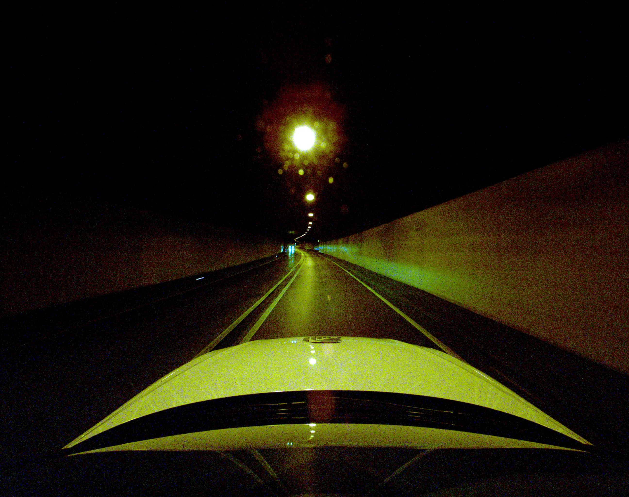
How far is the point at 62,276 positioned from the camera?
563 centimetres

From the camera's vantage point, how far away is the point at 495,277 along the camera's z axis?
455 centimetres

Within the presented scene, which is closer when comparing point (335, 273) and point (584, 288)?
point (584, 288)

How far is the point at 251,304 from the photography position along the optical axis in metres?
6.62

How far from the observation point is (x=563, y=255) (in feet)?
10.8

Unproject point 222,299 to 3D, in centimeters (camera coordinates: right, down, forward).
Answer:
(-298, 161, 730)

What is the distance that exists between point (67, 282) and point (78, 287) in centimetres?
34

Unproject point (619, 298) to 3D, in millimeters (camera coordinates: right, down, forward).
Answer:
(3399, 569, 2664)

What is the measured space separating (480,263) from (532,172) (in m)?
1.94

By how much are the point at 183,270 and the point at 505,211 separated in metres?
11.6

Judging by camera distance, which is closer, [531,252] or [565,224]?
[565,224]

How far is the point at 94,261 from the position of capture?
21.1 ft

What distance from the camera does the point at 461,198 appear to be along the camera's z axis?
5.62 meters

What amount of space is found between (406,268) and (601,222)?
6.45 metres

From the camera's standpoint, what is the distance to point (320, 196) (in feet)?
49.1

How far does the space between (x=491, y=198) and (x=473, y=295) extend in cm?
207

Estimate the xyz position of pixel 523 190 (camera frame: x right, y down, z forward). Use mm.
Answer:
(3437, -938, 3949)

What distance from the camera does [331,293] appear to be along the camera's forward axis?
7855 mm

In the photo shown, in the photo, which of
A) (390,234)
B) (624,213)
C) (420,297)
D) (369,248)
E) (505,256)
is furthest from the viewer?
(369,248)

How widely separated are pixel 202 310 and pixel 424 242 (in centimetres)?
681

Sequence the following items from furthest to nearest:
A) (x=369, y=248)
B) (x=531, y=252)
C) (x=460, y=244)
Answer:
1. (x=369, y=248)
2. (x=460, y=244)
3. (x=531, y=252)

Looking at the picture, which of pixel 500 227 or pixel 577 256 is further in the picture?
pixel 500 227

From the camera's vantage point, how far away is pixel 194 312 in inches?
233
